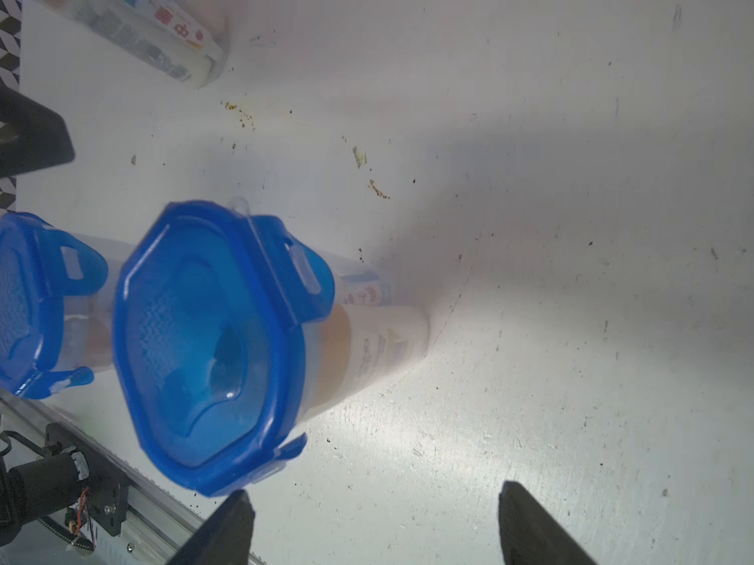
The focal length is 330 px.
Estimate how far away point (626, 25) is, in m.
0.167
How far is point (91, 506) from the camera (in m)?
0.405
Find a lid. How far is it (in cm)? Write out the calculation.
Location: (220, 286)
Endpoints: (187, 487), (240, 214)
Span in the image = sqrt((240 - 187)**2 + (487 - 214)**2) = 278 px
Physical span ~ 8.1 cm
Distance from the camera = focal length * physical span / span in the image = 330 * 8.1 / 278 = 9.6 cm
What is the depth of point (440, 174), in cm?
21.0
